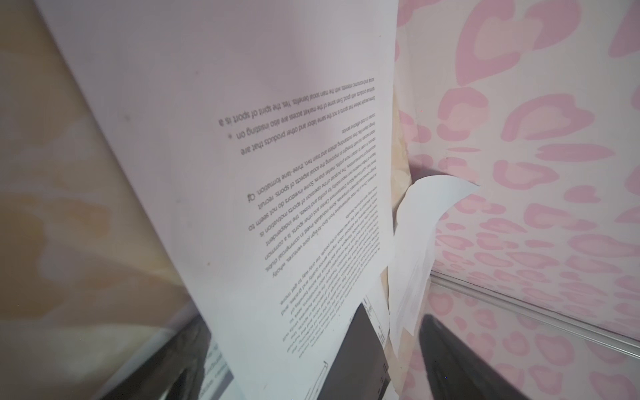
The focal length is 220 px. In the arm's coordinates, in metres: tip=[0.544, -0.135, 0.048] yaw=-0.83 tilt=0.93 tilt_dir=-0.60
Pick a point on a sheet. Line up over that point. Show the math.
Sheet: at (238, 95)
Spot straight below the gripper: (252, 291)
Gap right in the image: about 0.001 m
Gap up in the image: about 0.089 m
Image right, in the arm's axes = (cos(yaw), sin(yaw)) = (cos(-0.83), sin(-0.83)) = (0.675, -0.738)
Image up, in the arm's axes = (-sin(yaw), cos(yaw)) = (0.738, 0.675)
Move = gap right * image right + gap up * image up = 0.001 * (0.675, -0.738) + 0.089 * (0.738, 0.675) = (0.066, 0.059) m
Target = tip + move = (0.544, -0.135) + (0.066, 0.059) = (0.610, -0.076) m
Distance to move = sqrt(0.066^2 + 0.059^2) = 0.089 m
Lined up already (within 0.02 m)? 0.089 >= 0.02, so no
